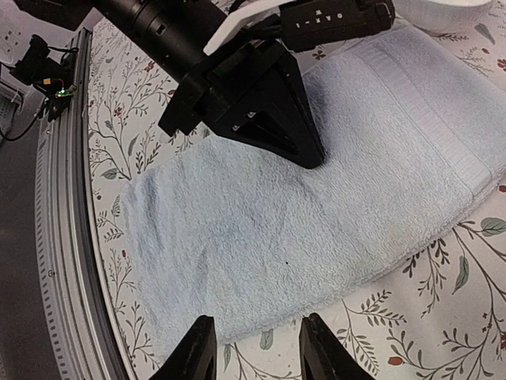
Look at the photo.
1. Is the towel seen at (248, 239) sitting left or right of the white bowl seen at (436, 16) in the photo?
left
2. which way does the white bowl seen at (436, 16) move in the image to get to the towel seen at (248, 239), up or down?
down
3. Does a forward move of 7 centimeters leave the gripper's fingertips short of the white bowl seen at (436, 16)?
yes
